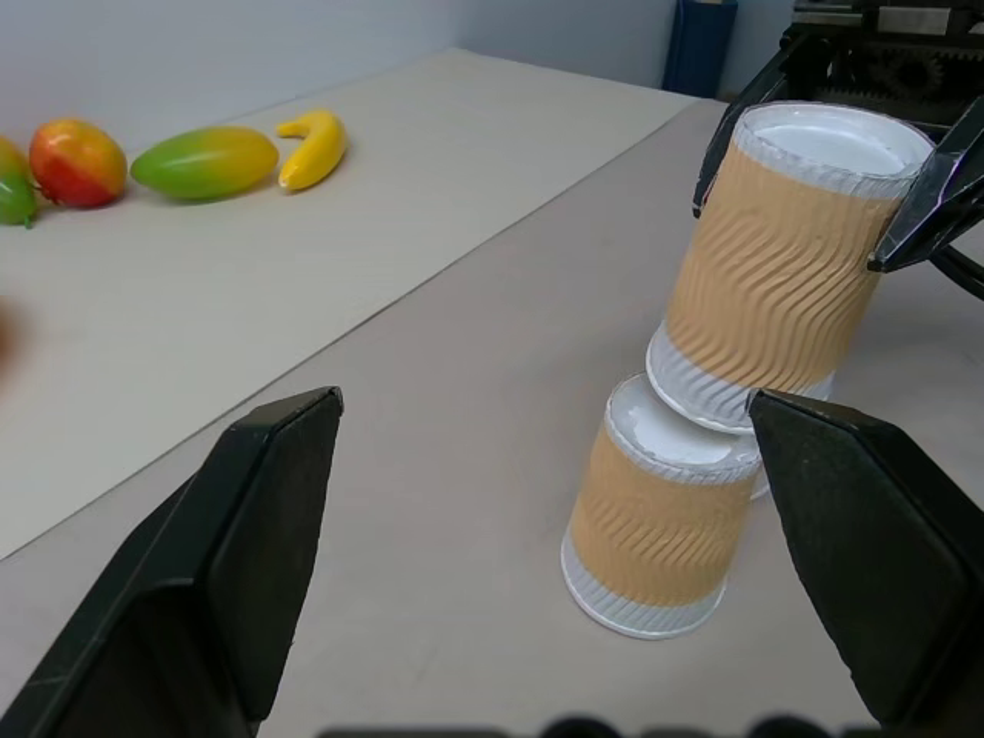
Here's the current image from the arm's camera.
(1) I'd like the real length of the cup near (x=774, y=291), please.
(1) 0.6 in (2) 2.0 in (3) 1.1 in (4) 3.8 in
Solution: (4) 3.8 in
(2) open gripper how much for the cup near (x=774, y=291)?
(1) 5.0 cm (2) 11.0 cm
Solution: (1) 5.0 cm
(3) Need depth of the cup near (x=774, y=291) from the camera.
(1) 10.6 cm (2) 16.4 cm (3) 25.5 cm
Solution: (2) 16.4 cm
